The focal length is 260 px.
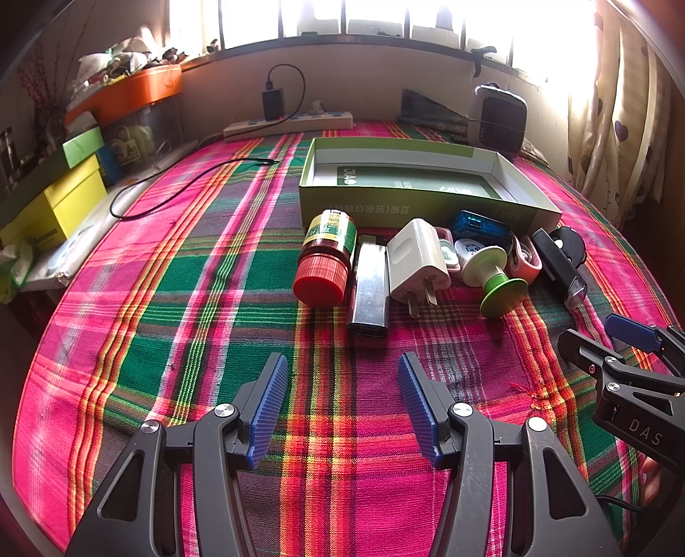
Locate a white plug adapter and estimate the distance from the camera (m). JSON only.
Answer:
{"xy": [418, 262], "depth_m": 0.131}

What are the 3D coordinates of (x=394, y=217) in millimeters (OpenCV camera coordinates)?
(39, -55, 192)

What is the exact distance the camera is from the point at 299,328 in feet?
0.46

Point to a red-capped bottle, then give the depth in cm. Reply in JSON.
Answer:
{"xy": [328, 257], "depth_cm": 13.7}

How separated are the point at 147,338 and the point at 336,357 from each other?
12.1cm

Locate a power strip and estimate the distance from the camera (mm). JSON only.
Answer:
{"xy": [289, 122], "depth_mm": 417}

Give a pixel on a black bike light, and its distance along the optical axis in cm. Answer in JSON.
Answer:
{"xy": [559, 268], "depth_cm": 14.5}

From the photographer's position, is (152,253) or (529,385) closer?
(529,385)

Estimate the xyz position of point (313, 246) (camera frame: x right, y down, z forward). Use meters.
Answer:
(-0.015, -0.024, 0.140)

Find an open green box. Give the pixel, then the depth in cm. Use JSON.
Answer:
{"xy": [428, 176], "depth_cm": 27.0}

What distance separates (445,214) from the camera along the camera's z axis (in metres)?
0.19

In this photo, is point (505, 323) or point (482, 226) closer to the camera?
point (505, 323)

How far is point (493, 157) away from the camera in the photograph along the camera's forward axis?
273 millimetres

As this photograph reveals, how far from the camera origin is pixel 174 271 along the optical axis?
0.17m

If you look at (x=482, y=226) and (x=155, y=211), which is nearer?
(x=482, y=226)

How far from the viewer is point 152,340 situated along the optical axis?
13.2 cm

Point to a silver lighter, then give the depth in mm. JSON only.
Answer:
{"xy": [370, 285], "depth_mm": 145}

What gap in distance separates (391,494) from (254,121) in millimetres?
583

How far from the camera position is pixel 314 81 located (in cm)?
44.1

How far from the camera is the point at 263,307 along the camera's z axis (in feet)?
0.49

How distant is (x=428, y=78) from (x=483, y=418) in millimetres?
649

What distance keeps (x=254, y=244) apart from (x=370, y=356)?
0.12m

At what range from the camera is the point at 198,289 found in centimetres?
16.1
